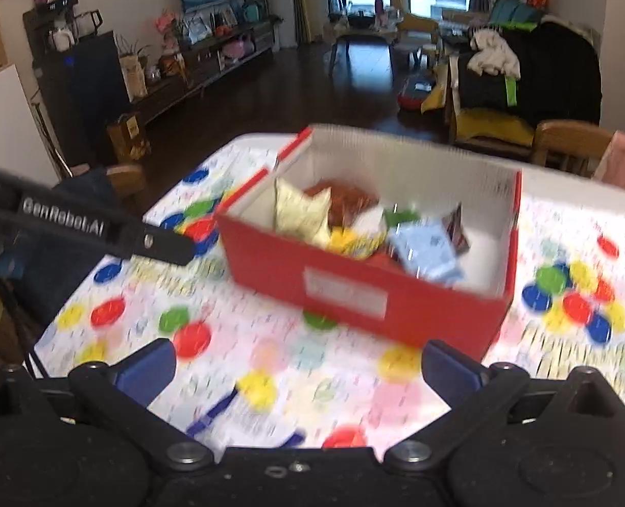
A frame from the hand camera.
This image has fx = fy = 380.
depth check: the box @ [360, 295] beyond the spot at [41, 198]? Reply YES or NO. YES
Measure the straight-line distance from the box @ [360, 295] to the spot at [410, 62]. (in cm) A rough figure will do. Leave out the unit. 401
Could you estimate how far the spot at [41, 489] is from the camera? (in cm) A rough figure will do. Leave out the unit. 4
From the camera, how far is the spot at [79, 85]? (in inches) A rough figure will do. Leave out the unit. 70
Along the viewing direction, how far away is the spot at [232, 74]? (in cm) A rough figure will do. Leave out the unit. 361
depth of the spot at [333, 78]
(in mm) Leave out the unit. 3239
